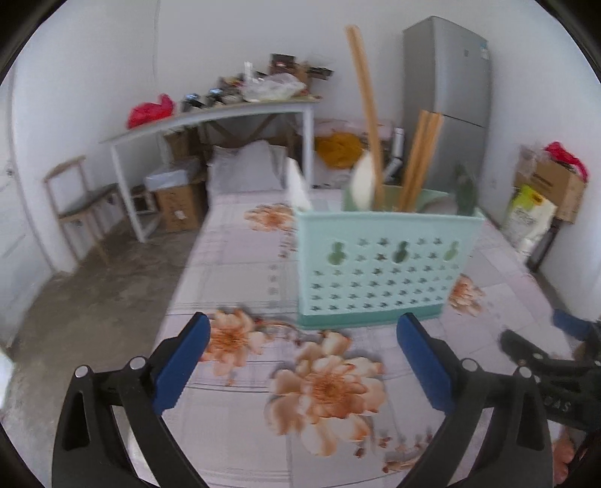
range to the spot at (299, 352) (mm): 228
viewer distance to the spot at (239, 217) (mm): 459
distance between the spot at (239, 217) and the spot at (299, 352) (mm): 317
sensor-to-spot at (190, 156) distance (mm): 1415
excess range of the spot at (486, 182) relative to the spot at (307, 260) (mm): 1283
the spot at (372, 412) z distance from camera (mm): 168
the spot at (206, 271) depth estimate (mm): 336
